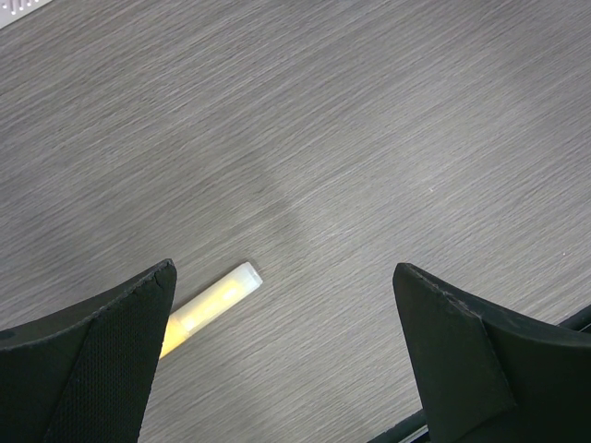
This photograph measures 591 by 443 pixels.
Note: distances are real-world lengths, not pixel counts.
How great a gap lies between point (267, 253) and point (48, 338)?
0.23 meters

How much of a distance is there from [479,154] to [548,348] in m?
0.29

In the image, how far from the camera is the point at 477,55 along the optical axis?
310 mm

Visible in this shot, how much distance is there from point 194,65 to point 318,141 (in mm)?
117

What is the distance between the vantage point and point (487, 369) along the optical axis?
82 mm

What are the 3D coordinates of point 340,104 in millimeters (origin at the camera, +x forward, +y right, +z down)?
(302, 37, -99)

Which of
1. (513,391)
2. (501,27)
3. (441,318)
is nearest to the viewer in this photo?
(513,391)

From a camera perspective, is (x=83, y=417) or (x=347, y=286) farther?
(x=347, y=286)

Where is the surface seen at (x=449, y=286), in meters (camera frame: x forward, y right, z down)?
(0.114, 0.048, 0.020)

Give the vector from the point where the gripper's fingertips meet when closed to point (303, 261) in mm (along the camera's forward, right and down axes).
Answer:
(161, 9, 14)

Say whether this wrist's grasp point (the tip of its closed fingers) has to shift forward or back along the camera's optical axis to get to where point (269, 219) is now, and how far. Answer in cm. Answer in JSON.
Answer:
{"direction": "forward", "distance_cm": 15.5}

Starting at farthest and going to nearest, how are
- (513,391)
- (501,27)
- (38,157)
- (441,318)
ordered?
(501,27) > (38,157) > (441,318) > (513,391)

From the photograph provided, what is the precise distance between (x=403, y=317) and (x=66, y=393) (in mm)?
110

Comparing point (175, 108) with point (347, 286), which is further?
point (347, 286)

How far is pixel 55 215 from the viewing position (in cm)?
28.7

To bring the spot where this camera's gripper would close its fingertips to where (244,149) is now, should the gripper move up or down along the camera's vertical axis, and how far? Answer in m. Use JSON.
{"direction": "up", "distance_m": 0.079}

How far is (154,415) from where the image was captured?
30.8 cm

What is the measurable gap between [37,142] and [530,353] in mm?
339

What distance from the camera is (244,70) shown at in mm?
292

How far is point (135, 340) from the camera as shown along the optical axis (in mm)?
109

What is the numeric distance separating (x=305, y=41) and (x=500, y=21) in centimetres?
17.2

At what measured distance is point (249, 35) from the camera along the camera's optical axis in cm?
29.1

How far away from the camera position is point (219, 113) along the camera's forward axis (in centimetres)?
29.3

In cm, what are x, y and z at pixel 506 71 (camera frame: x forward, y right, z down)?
(31.3, 18.4, -13.3)

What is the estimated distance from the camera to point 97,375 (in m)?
0.09

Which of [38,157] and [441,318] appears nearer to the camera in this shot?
[441,318]

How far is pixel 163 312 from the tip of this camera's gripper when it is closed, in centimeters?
5.1
